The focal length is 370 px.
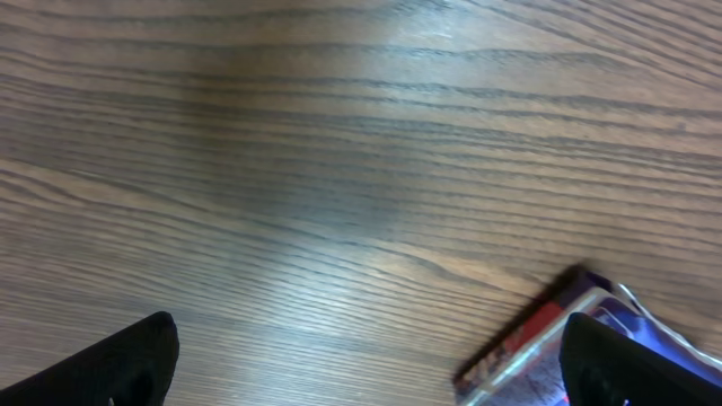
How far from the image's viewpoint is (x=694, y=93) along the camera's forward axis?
18.1 cm

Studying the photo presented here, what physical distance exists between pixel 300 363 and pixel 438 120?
0.569ft

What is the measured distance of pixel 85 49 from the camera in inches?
6.18

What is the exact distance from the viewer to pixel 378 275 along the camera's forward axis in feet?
0.699

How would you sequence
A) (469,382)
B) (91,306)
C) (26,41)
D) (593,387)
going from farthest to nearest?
(469,382), (91,306), (26,41), (593,387)

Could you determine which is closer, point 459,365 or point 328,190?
point 328,190

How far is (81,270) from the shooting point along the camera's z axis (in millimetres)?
199

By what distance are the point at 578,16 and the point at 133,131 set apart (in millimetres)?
212

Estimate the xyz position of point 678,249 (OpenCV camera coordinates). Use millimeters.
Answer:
(191, 28, 219)

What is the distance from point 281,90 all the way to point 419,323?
158mm

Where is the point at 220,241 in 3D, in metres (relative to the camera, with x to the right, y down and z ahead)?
(-0.077, 0.021, 0.198)

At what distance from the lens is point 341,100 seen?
173mm

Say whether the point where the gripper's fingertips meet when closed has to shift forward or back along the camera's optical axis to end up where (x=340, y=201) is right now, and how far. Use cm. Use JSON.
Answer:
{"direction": "forward", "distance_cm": 9.8}

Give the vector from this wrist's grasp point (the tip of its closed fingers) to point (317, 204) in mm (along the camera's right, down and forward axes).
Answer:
(-22, -33, 97)

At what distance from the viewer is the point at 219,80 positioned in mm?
166

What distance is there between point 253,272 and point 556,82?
0.609ft

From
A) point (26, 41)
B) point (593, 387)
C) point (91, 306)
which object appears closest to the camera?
point (593, 387)

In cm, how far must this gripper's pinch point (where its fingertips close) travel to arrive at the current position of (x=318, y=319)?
13.5

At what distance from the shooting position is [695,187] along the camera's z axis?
0.665 feet

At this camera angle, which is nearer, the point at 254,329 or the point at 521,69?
the point at 521,69

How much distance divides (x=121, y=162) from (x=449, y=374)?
0.235 metres

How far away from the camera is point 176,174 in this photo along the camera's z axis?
0.181 m

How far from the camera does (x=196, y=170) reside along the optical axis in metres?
0.181

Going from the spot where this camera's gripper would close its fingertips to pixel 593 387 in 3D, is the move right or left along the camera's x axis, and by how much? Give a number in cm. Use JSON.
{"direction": "right", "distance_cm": 5.1}

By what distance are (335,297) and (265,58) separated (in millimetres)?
135

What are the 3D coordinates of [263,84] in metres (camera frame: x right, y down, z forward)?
(-0.045, -0.055, 0.167)

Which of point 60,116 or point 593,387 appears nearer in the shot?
point 593,387
